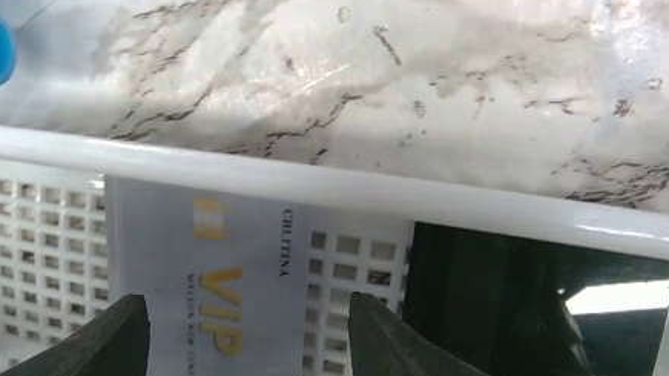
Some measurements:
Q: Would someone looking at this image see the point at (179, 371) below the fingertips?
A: Yes.
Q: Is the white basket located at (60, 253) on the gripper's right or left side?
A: Left.
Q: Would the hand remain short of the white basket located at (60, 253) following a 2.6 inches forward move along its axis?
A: No.
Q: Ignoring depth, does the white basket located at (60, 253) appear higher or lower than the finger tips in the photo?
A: Higher.
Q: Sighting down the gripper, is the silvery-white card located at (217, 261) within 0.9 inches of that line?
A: Yes.
